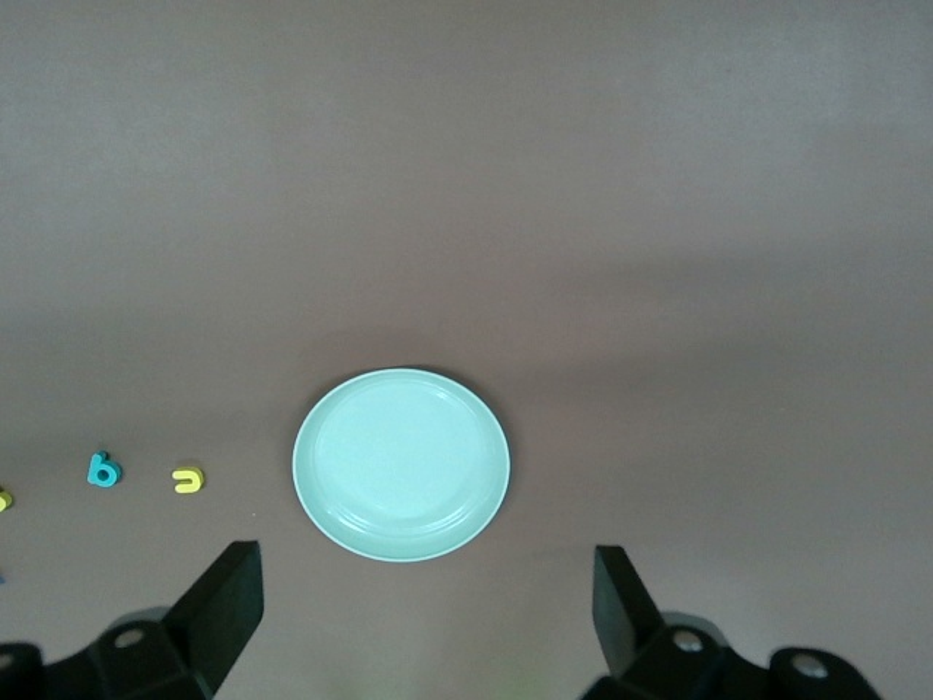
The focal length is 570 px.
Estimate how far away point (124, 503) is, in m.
0.537
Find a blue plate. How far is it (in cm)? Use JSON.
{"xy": [400, 463], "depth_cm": 53.7}
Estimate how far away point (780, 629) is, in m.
0.626
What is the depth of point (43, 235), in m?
0.462
